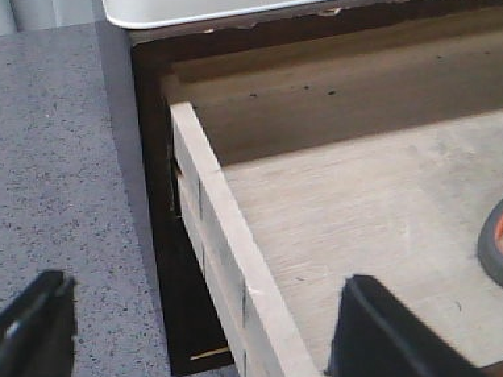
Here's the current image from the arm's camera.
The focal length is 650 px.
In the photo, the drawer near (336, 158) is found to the right of the gripper.
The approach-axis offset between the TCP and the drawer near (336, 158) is 0.199 m.
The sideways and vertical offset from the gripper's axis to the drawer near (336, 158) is 0.067 m to the right and 0.053 m down.
